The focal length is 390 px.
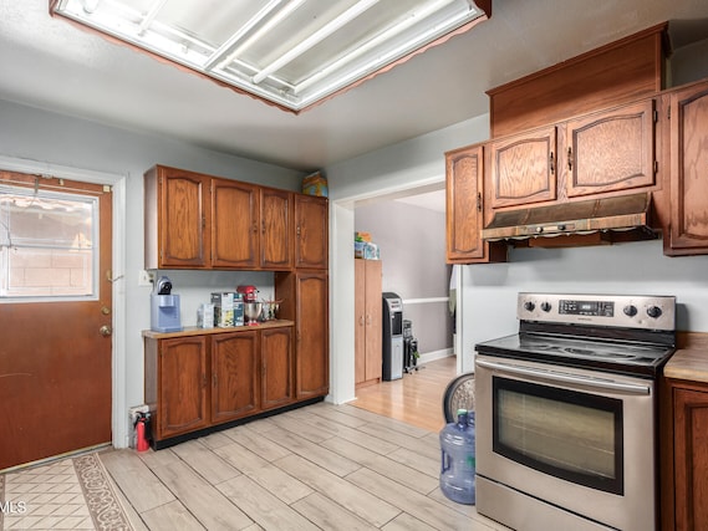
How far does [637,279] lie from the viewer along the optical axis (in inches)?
90.1

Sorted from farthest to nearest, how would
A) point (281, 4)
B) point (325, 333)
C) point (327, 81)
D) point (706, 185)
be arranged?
1. point (325, 333)
2. point (327, 81)
3. point (706, 185)
4. point (281, 4)

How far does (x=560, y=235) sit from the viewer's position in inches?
89.1

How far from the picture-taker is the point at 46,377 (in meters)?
2.70

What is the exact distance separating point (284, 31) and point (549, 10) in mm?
1235

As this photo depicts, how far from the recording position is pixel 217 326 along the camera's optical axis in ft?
11.2

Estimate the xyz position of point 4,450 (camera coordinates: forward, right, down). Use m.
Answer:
(2.53, -2.36, 1.25)

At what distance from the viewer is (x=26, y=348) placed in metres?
2.62

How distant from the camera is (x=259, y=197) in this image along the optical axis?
11.8 ft

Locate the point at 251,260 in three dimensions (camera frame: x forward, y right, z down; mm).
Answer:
(3542, -941, -46)

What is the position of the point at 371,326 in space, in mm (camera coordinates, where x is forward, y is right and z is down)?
(4976, 213, 775)

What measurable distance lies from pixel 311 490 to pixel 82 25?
2.73 metres

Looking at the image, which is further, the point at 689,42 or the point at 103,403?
the point at 103,403

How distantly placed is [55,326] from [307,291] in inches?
82.7

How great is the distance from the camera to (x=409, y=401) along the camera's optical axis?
4.26 meters

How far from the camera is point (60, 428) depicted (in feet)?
9.06

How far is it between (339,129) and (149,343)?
229 centimetres

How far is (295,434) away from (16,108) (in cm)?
317

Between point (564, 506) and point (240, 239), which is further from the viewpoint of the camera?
point (240, 239)

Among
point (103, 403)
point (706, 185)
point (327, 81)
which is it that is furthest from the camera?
point (103, 403)

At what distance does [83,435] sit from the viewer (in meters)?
2.87

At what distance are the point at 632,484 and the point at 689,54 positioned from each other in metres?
2.21
